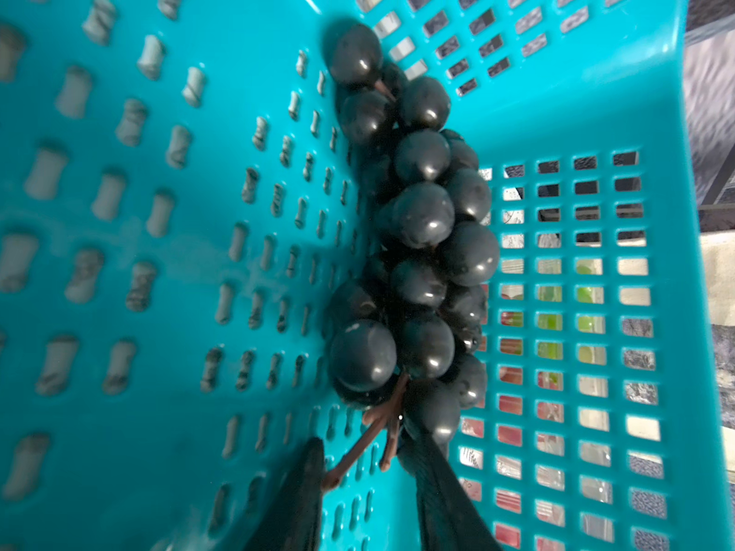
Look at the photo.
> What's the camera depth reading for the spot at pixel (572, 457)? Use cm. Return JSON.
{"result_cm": 10.9}
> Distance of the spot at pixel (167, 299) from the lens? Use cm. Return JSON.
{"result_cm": 7.0}
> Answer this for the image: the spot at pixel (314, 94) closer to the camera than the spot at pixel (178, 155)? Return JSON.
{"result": false}
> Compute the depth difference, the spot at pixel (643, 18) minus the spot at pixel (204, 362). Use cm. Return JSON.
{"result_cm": 3.1}
